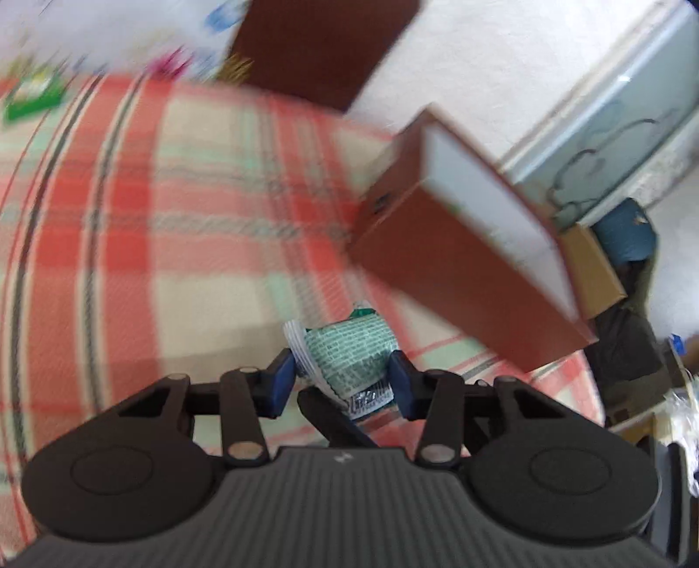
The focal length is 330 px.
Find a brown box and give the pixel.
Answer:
(462,249)

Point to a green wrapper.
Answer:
[32, 94]

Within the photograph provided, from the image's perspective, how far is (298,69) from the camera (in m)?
0.321

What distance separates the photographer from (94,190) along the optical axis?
0.525 ft

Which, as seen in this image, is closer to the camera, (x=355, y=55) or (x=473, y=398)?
(x=473, y=398)

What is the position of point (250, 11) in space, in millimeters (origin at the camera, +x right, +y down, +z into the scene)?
(-96, -283, 239)

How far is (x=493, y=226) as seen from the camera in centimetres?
38.1

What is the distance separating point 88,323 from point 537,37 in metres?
0.656

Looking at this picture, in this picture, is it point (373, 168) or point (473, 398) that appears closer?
point (473, 398)

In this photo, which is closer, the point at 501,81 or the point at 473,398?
the point at 473,398

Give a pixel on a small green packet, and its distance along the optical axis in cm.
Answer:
[349, 362], 13.8 cm

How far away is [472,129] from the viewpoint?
0.538 meters

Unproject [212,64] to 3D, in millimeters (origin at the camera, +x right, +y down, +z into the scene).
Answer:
(-146, -244, 281)

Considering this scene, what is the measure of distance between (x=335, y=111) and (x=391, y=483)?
426 millimetres

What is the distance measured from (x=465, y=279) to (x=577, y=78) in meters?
0.619

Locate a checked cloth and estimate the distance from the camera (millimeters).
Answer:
(174, 218), 187 millimeters

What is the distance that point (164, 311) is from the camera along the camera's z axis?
0.513 feet

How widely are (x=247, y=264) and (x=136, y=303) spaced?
7.6cm

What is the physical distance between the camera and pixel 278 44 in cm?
28.6

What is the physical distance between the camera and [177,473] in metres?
0.049

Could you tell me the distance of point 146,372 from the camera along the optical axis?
135 mm
